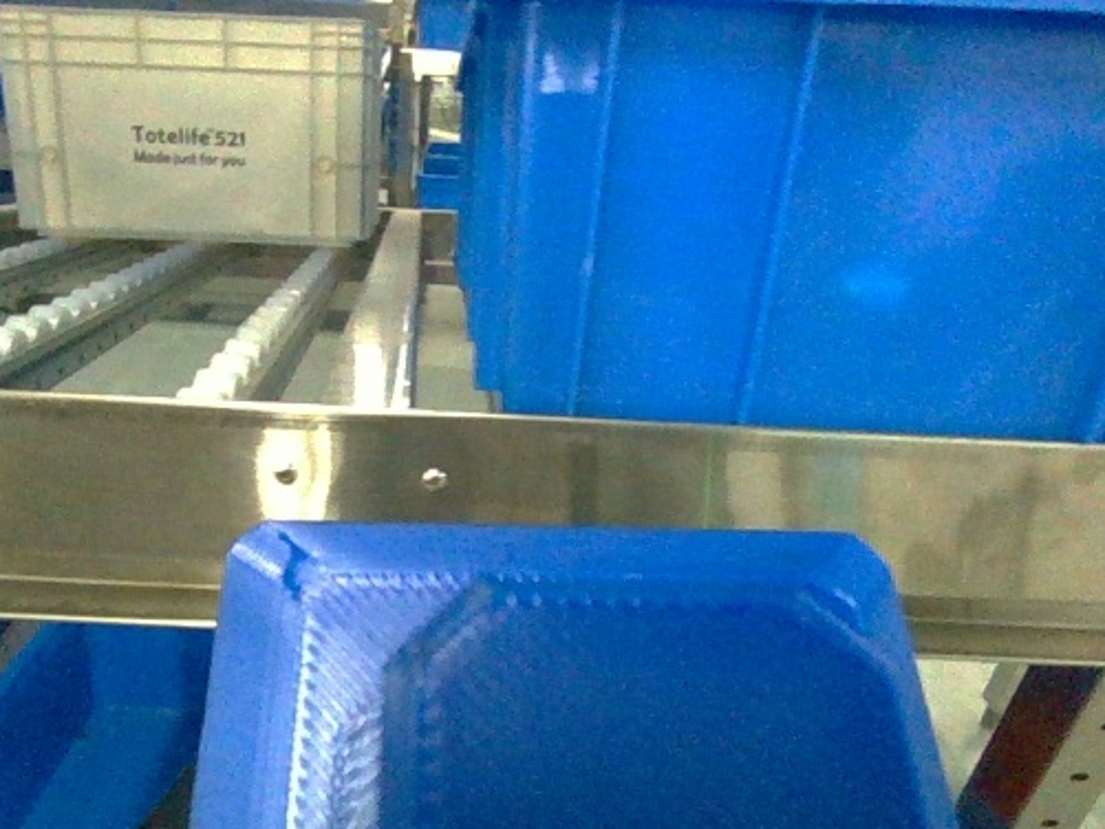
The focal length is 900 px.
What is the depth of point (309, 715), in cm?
6.7
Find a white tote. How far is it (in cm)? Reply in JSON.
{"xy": [192, 124], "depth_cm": 91.7}
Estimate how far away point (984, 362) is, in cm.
33.4
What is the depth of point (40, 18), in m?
0.876
